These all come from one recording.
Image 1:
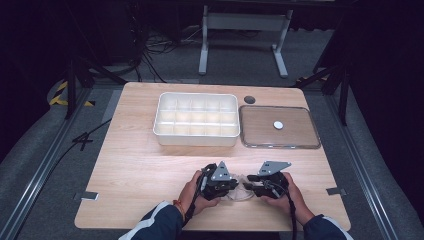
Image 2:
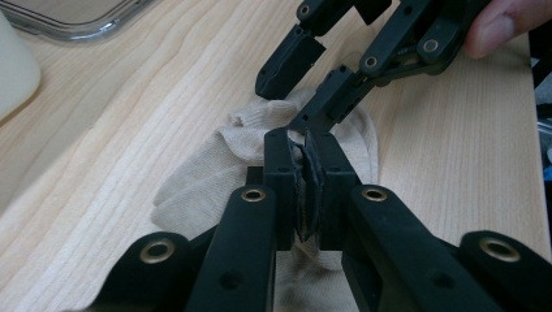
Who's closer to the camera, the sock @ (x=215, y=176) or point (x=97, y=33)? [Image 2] Between the sock @ (x=215, y=176) and point (x=97, y=33), the one more in the foreground is the sock @ (x=215, y=176).
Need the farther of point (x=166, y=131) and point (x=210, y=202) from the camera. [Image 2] Between point (x=166, y=131) and point (x=210, y=202), the object deeper in the scene is point (x=166, y=131).
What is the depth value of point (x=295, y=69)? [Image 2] Point (x=295, y=69) appears at a camera distance of 15.5 cm.
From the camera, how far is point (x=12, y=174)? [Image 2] The range from the camera to point (x=12, y=174) is 13.6 cm.
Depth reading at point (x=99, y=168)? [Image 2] The z-distance from the camera to point (x=99, y=168) is 14.0 cm.
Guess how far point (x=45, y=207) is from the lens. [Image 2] In camera coordinates, point (x=45, y=207) has a depth of 12.8 cm.
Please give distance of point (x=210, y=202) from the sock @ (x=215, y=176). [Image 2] The distance separating point (x=210, y=202) and the sock @ (x=215, y=176) is roughly 0.9 cm.
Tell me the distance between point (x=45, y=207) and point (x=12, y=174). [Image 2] Between point (x=45, y=207) and point (x=12, y=174), the distance is 2.7 cm.
